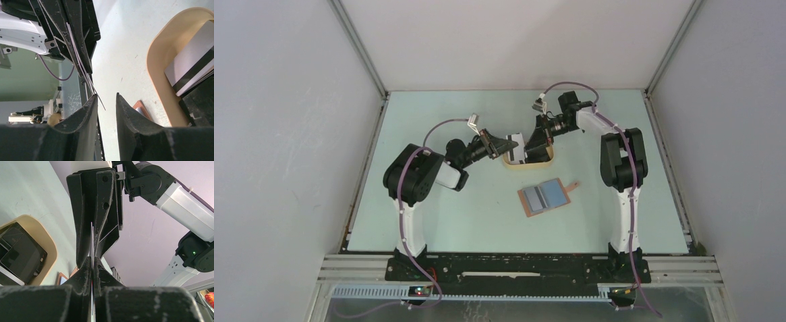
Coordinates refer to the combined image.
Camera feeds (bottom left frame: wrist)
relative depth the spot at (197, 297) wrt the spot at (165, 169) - 15.0in
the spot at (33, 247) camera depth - 10.0in
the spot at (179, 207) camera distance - 11.8in
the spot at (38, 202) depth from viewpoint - 15.0in
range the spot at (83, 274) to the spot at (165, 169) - 27.1in
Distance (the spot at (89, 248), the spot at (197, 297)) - 43.4in
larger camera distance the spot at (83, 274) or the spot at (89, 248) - the spot at (89, 248)
